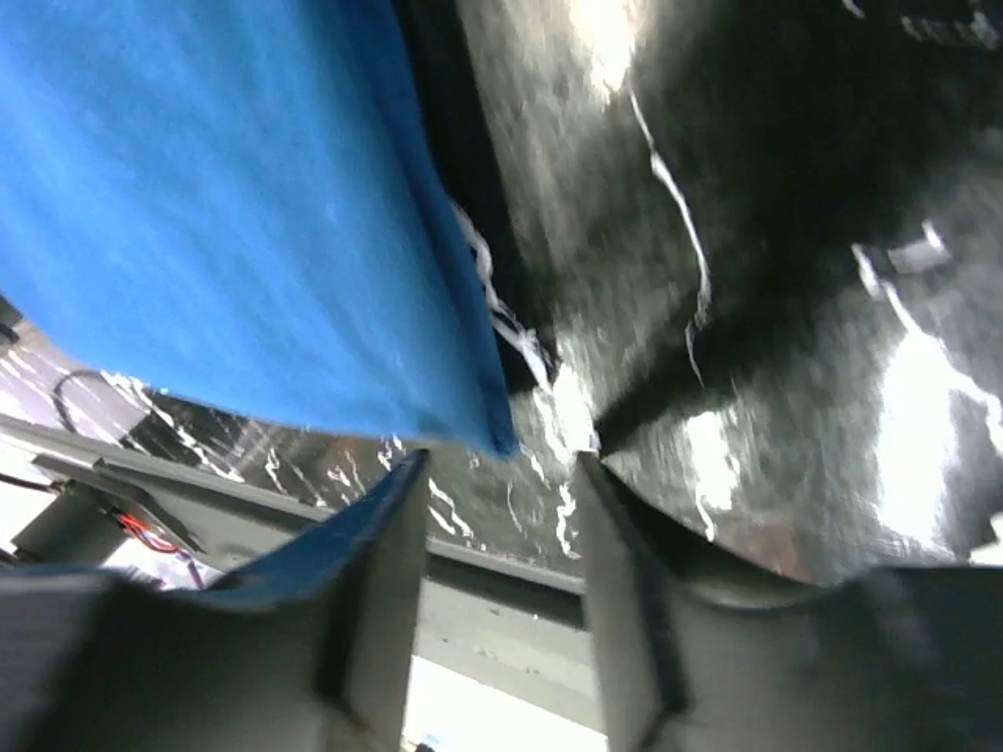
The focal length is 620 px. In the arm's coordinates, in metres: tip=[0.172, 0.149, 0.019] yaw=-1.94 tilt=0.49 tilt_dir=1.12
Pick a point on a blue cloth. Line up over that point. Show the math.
Blue cloth: at (231, 234)
Where the gripper would land: (522, 428)
Gap right in the picture ≈ -0.053 m
Gap up in the picture ≈ 0.056 m
Picture right, in the arm's axes = (cos(yaw), sin(yaw)) = (cos(-1.94), sin(-1.94)) = (-0.361, -0.933)
Picture up, in the arm's axes = (-sin(yaw), cos(yaw)) = (0.933, -0.361)
Move = gap right × picture right + gap up × picture up = -0.053 × (-0.361, -0.933) + 0.056 × (0.933, -0.361) = (0.071, 0.029) m
Goal = tip + move = (0.172, 0.149) + (0.071, 0.029) = (0.243, 0.178) m
Distance to move = √(0.071² + 0.029²) = 0.077 m
Lined up already (within 0.02 m)? 0.077 ≥ 0.02, so no
